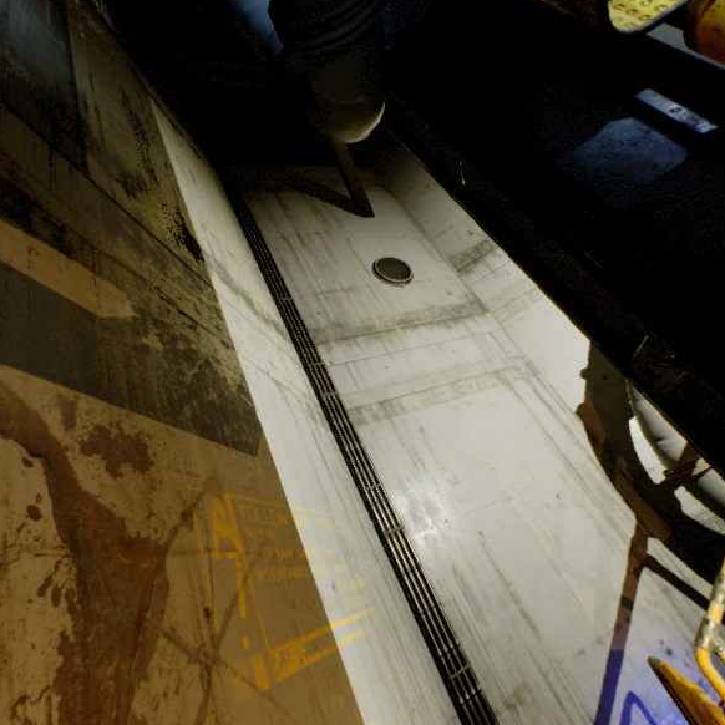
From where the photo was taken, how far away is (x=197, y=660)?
147 centimetres

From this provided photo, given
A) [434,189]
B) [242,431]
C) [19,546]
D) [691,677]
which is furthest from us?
[434,189]

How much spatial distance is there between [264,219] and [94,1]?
4311mm

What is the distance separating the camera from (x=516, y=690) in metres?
3.98

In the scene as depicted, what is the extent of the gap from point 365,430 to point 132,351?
3708mm

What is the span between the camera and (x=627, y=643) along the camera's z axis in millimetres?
4525

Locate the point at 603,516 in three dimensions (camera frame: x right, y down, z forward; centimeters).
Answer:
(332, 212, 552)

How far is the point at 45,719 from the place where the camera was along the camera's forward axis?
0.97 m

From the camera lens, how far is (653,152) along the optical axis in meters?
1.63

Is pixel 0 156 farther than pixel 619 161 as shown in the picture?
Yes

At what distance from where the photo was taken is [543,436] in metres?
6.19

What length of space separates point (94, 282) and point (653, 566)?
22.4ft

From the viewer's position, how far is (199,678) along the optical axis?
1.43 m

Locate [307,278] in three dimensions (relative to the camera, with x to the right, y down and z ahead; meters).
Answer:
(-1.01, -1.53, 7.27)

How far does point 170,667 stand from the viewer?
1.35 m

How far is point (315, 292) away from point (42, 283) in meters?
5.36

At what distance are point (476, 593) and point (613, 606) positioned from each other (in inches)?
69.1

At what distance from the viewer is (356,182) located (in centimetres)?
824

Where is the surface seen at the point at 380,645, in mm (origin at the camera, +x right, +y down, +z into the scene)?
(138, 2162, 3004)

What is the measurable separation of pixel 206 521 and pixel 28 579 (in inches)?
34.8

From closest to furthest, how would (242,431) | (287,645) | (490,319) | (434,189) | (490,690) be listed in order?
(287,645)
(242,431)
(490,690)
(490,319)
(434,189)

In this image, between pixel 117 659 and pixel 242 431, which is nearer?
pixel 117 659

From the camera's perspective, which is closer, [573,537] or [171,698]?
[171,698]
